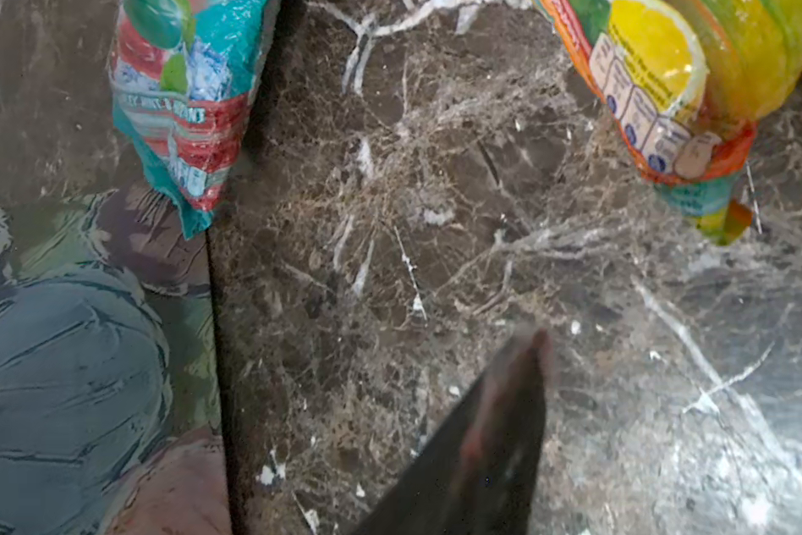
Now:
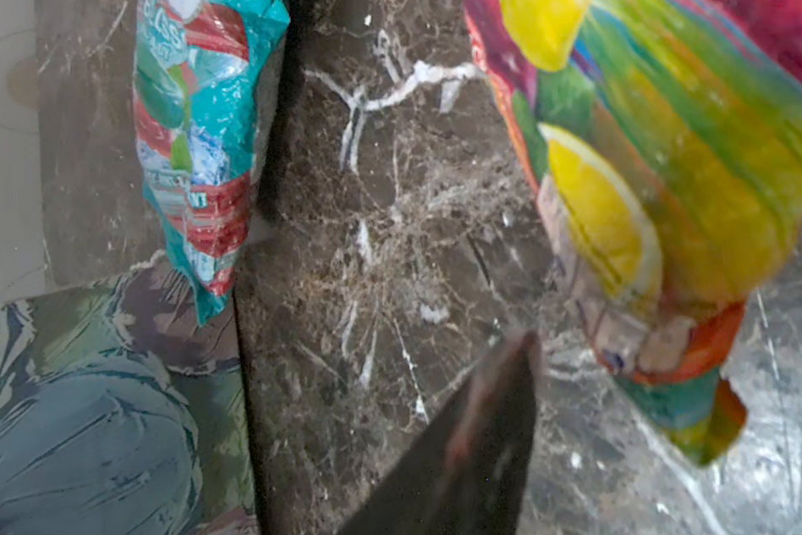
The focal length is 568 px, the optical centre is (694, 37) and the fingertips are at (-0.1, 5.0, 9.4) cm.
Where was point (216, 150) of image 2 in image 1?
[220, 66]
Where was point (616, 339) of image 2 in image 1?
[661, 146]
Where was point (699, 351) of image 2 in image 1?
[721, 161]
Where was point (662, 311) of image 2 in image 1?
[701, 120]
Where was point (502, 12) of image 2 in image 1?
out of view
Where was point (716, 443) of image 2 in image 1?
[728, 235]
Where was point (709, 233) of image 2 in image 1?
[744, 55]
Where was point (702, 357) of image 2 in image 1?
[723, 165]
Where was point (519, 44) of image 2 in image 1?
out of view
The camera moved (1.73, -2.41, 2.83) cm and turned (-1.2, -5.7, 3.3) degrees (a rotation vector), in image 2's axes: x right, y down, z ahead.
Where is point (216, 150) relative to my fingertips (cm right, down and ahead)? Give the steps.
Same point in image 1: (220, 66)
Lens distortion: small
Corrected for the turn = (220, 66) rotated by (1.2, 5.7, -3.3) degrees = (311, 76)
Parallax in x = 311 − 216 = 95 px
Pixels from centre = 311 − 694 = -383 px
Depth = (focal length × move right − pixels from centre × move ahead) ÷ parallax = (568 × 1.73 − (-383) × 2.83) ÷ 95 = (982.64 − (-1083.89)) ÷ 95 = 2066.53 ÷ 95 = 21.8 cm
Right of the camera ≈ -18.4 cm
Down from the camera ≈ 4.0 cm
From the fingertips = (right, down, depth) − fingertips = (-18.4, 4.0, 21.8) − (-0.1, 5.0, 9.4) = (-18.3, -1.0, 12.4) cm
Would the fingertips close on that exact spot? no
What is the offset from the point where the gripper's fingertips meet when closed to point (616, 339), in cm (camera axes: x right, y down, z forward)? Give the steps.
Same point in image 1: (661, 146)
Lens distortion: small
Corrected for the turn = (661, 146) rotated by (1.2, 5.7, -3.3) degrees = (724, 134)
Parallax in y = 134 − 339 = -205 px
Pixels from centre = 134 − 37 = 97 px
Depth = (focal length × move down − pixels from centre × move ahead) ÷ parallax = (568 × (-2.41) − 97 × 2.83) ÷ (-205) = (-1368.88 − 274.51) ÷ (-205) = -1643.39 ÷ (-205) = 8.0 cm
Right of the camera ≈ -1.1 cm
Down from the camera ≈ 4.0 cm
From the fingertips = (right, down, depth) − fingertips = (-1.1, 4.0, 8.0) − (-0.1, 5.0, 9.4) = (-1.0, -1.0, -1.4) cm
Would the fingertips close on that exact spot? maybe
